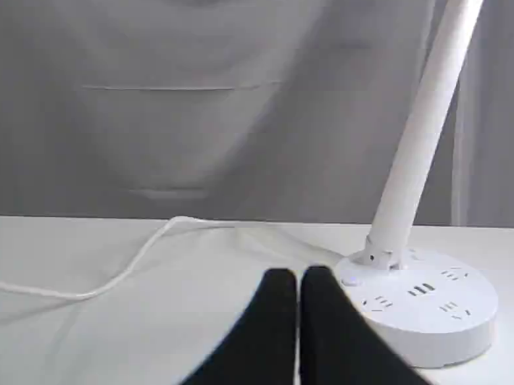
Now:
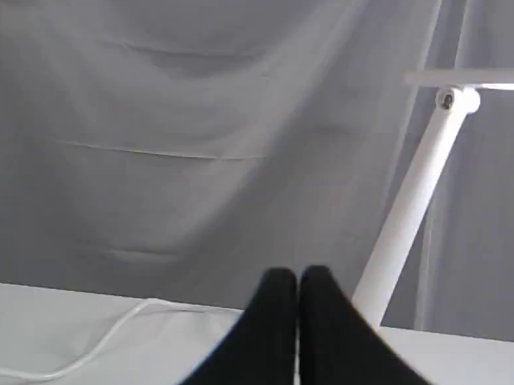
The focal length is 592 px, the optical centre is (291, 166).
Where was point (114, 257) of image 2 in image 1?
[144, 197]
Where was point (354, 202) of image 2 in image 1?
[379, 119]
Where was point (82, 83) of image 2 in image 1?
[89, 23]
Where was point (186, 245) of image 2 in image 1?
[213, 179]
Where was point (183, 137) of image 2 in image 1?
[198, 69]
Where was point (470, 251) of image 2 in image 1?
[502, 158]
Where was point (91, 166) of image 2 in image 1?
[109, 107]
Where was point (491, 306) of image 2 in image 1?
out of view
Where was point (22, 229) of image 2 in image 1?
[50, 177]
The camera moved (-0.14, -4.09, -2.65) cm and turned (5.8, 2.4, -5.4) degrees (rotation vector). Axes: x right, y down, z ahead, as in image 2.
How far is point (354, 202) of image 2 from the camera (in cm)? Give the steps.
In image 1: (379, 119)
Lens distortion: small
Corrected for the turn = (379, 119) rotated by (-5.8, -2.4, 5.4) degrees = (355, 186)
Parallax in y = 186 - 202 = -16 px
Pixels from centre = 186 - 166 = 20 px
Depth = (focal length × move down - pixels from centre × move ahead) / parallax = (592 × (-4.09) - 20 × (-2.65)) / (-16) = (-2421.28 - (-53)) / (-16) = -2368.28 / (-16) = 148.0 cm
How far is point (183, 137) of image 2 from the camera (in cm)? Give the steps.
In image 1: (198, 69)
Lens distortion: small
Corrected for the turn = (198, 69) rotated by (-5.8, -2.4, 5.4) degrees = (180, 120)
Parallax in y = 120 - 137 = -17 px
Pixels from centre = 120 - 166 = -46 px
Depth = (focal length × move down - pixels from centre × move ahead) / parallax = (592 × (-4.09) - (-46) × (-2.65)) / (-17) = (-2421.28 - 121.9) / (-17) = -2543.18 / (-17) = 149.6 cm
